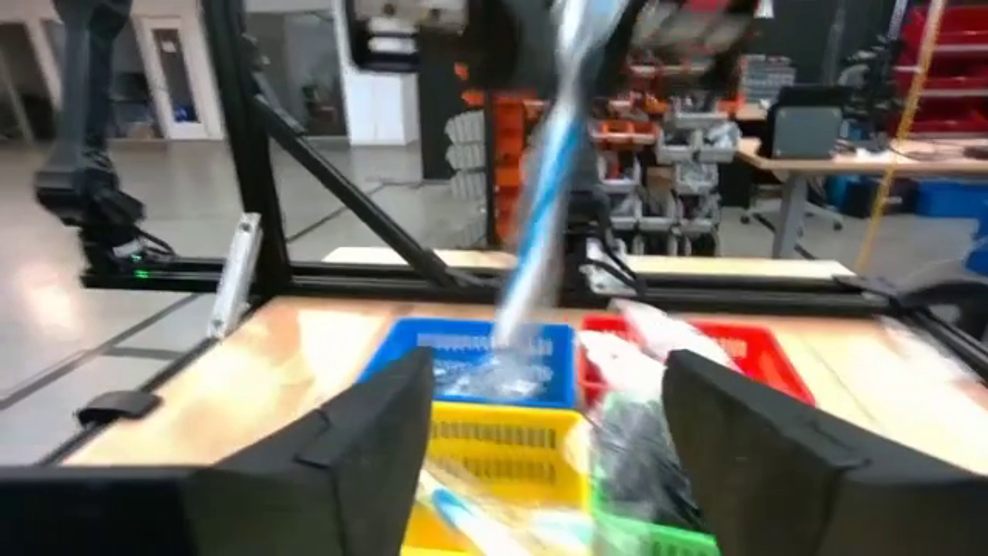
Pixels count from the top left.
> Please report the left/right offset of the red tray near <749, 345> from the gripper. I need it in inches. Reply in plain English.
7.8 inches right to line up with the red tray near <749, 345>.
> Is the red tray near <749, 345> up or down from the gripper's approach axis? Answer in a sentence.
To aim directly at the red tray near <749, 345>, the end effector must shift, in its own frame, down.
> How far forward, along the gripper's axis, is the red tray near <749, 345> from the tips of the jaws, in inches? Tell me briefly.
Something like 10.5 inches.
